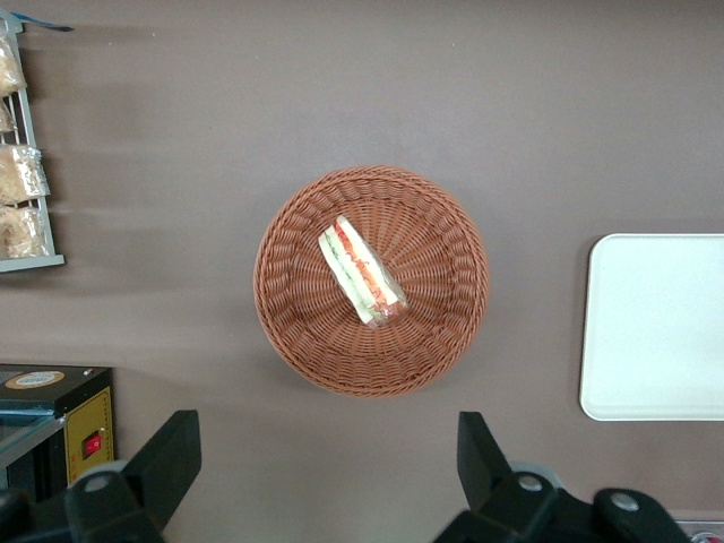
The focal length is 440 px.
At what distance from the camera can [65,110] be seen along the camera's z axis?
0.575 metres

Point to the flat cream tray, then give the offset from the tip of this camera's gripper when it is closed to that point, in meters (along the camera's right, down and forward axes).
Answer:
(655,328), offset (0.418, 0.019, 0.445)

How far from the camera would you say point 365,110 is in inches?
22.59

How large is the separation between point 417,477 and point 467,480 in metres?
0.564

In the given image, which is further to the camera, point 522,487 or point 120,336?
point 120,336

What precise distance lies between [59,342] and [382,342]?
0.458 metres

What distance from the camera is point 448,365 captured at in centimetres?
56.0

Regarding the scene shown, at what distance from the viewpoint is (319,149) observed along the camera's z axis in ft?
1.906

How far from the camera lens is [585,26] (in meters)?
0.559

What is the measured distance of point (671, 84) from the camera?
0.567m

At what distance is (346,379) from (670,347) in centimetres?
45.6

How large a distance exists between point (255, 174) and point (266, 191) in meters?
0.027

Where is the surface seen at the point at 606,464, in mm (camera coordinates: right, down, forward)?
(355, 274, 639)

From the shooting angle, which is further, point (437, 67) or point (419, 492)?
point (419, 492)

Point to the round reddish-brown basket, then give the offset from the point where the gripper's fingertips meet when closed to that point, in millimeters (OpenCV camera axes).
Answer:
[283, 311], offset (-96, -7, 416)

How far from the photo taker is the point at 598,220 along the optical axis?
1.939ft

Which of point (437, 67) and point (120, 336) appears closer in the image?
point (437, 67)

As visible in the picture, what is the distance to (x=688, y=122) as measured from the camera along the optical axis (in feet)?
1.881

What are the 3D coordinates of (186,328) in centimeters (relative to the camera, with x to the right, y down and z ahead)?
(-25.2, 7.2, 61.5)

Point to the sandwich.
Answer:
(362, 272)
